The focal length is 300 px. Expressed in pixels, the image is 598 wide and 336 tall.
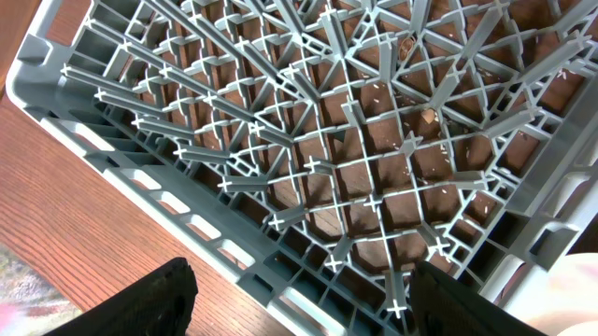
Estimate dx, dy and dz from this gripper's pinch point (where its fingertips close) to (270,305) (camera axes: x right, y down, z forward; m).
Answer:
(-0.022, 0.069, 0.132)

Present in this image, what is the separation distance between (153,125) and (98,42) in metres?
0.16

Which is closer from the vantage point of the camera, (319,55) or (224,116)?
(319,55)

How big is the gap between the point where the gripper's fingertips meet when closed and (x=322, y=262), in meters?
0.23

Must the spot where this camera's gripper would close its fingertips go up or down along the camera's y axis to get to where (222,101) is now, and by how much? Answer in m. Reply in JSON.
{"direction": "up", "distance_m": 0.094}

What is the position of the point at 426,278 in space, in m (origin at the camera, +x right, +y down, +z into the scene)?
(0.035, 0.031, 0.085)

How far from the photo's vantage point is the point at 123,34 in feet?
1.24

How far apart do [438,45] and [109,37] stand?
356mm

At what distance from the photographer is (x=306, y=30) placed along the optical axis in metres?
0.32

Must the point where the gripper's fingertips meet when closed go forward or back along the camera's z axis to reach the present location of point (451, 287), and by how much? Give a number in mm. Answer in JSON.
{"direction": "back", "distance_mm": 21}

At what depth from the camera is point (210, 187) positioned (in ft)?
1.16

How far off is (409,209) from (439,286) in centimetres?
23.1

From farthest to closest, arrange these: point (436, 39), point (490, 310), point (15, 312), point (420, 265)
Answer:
point (15, 312) → point (436, 39) → point (420, 265) → point (490, 310)

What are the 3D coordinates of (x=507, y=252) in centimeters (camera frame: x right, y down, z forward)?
(15.5, 6.3, 22.5)

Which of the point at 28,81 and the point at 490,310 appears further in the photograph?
the point at 28,81

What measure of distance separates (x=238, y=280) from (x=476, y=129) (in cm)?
24.6

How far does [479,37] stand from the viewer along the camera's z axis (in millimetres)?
240

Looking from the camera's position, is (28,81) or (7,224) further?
(7,224)

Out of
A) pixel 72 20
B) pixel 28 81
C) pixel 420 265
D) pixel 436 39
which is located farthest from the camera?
pixel 72 20

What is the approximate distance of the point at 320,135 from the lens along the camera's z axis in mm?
314

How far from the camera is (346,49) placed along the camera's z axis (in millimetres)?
301

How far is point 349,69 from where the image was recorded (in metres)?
0.31

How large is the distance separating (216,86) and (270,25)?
9.2 centimetres

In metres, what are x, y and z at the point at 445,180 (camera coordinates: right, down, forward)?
(0.137, 0.012, 0.288)

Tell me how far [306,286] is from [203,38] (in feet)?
0.97

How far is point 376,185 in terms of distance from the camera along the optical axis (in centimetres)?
30.6

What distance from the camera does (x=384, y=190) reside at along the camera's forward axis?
305mm
